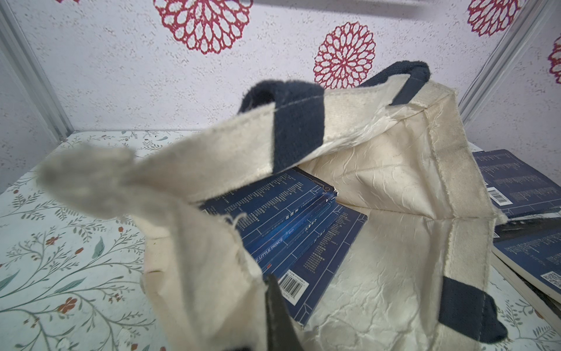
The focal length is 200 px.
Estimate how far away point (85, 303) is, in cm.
22.2
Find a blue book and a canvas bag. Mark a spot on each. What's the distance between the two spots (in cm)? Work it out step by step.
Blue book: pixel (306, 279), depth ≈ 22.0 cm
Canvas bag: pixel (377, 312), depth ≈ 20.6 cm
Offset in the image plane ≈ 7.5 cm
Depth offset = 22.0 − 20.6 = 1.4 cm
Total distance = √(offset in the image plane² + depth offset²) = √(7.5² + 1.4²) = 7.6 cm
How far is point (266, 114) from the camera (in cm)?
7.1
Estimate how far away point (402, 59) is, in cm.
53.1
